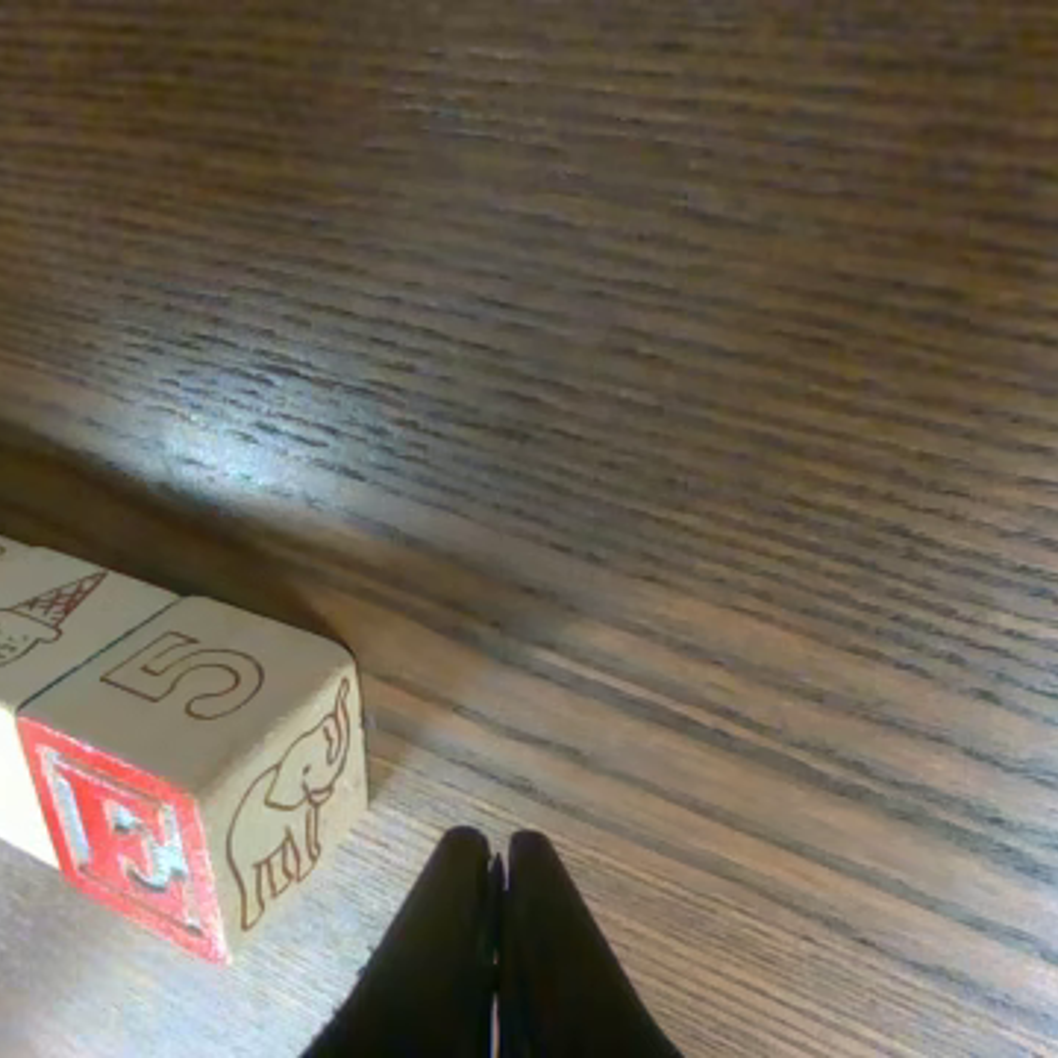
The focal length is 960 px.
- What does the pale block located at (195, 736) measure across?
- ~4.7 cm
